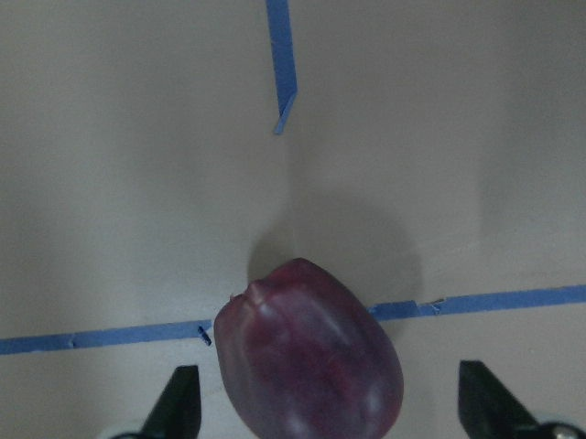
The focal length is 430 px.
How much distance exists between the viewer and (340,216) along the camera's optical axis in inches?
8.46

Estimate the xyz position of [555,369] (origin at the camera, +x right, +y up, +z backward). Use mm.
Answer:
(140, -81, -228)

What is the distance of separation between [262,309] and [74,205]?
0.388 feet

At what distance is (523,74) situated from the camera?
0.640 ft

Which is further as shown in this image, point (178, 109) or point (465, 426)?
point (178, 109)

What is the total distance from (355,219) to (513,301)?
93mm

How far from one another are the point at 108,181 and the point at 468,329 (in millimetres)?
203

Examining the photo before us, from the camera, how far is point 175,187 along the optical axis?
21.6 cm

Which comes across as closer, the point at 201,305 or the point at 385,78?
the point at 385,78

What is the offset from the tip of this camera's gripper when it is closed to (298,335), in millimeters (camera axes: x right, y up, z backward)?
(-10, 10, -14)

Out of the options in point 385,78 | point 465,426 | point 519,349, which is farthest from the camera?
point 519,349

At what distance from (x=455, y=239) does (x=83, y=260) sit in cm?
19.5

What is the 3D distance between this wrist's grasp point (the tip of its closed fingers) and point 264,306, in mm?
37

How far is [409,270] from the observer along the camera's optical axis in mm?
220

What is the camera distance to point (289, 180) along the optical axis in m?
0.212

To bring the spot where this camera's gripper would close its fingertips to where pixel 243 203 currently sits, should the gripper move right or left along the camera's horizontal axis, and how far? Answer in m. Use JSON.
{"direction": "left", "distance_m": 0.038}

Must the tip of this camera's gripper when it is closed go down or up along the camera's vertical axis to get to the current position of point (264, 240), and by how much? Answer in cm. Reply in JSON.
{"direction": "up", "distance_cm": 4.7}

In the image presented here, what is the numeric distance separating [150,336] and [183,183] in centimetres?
8.9

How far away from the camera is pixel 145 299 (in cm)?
23.1

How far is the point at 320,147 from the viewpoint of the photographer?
0.681 feet

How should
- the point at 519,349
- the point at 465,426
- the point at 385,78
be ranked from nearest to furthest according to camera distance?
the point at 465,426
the point at 385,78
the point at 519,349

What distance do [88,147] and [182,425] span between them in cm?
14.9

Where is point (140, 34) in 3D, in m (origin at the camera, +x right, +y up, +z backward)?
(-0.073, 0.087, -0.200)

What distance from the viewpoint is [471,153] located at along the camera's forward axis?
0.205 m

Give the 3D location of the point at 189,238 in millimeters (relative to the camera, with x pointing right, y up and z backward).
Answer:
(-55, -10, -222)

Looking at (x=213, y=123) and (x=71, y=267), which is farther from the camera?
(x=71, y=267)

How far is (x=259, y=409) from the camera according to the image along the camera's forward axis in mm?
183
